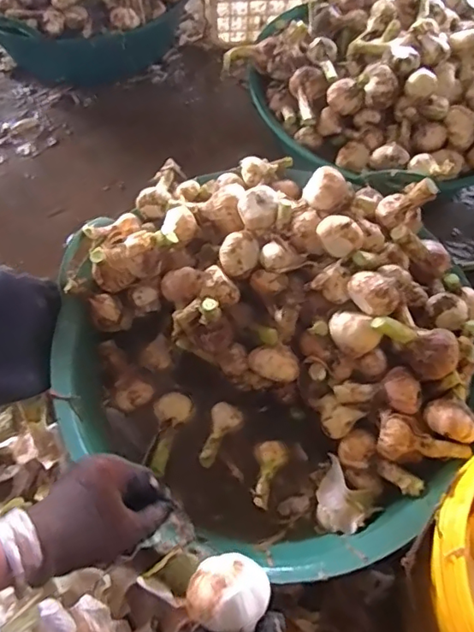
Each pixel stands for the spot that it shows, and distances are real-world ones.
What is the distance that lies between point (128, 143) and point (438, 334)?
75.1 cm

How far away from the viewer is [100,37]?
976mm

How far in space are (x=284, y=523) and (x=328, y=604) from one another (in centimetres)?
13.1

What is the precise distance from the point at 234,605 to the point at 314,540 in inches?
10.38

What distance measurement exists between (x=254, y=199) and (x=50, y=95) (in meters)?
0.726

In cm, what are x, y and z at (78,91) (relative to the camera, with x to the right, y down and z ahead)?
(-35.4, -50.2, 112.4)

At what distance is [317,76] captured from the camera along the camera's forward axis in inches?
31.66

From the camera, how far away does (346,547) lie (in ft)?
1.887

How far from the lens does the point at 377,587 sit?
27.42 inches

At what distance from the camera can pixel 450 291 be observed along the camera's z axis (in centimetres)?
63.7

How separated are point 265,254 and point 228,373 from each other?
15.9cm

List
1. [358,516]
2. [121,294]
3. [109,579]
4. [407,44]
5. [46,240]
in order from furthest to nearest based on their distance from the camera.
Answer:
[46,240] → [407,44] → [121,294] → [358,516] → [109,579]

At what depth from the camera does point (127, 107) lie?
1.115 m

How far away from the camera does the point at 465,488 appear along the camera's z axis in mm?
510

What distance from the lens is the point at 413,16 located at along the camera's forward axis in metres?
0.840

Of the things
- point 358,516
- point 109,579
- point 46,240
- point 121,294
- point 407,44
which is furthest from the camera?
point 46,240

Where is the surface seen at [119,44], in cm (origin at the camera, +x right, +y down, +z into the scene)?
(-23.9, -55.1, 100.9)

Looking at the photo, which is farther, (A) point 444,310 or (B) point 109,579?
(A) point 444,310

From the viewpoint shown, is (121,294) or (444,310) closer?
(444,310)

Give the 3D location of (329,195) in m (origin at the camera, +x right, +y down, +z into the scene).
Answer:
(0.111, -0.145, 0.616)

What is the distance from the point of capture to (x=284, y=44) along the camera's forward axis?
83.7cm

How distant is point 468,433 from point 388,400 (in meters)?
0.086

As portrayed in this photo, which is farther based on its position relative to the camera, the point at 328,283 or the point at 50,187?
the point at 50,187
